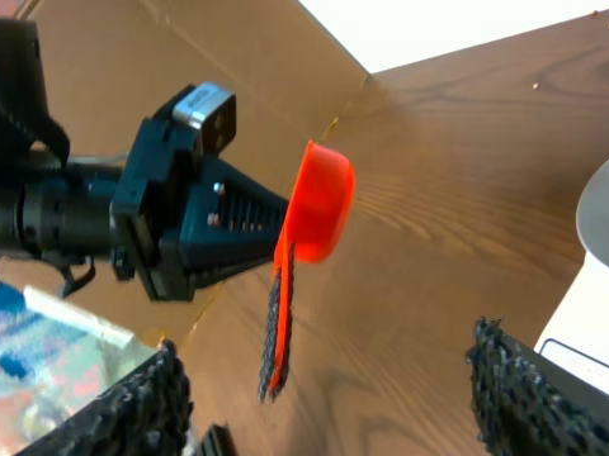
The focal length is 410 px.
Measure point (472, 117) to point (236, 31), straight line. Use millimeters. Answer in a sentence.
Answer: Measured in 3D, the distance from point (472, 117) to point (236, 31) is 544 millimeters.
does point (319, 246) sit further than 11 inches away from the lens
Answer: no
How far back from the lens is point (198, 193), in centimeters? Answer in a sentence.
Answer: The camera sees point (198, 193) at a depth of 22.3 centimeters.
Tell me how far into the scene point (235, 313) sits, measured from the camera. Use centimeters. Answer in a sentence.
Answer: The distance from the camera to point (235, 313) is 82.3 centimeters.
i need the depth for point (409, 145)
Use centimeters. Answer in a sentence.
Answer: Point (409, 145) is at a depth of 66.7 centimeters.
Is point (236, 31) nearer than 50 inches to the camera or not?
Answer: yes
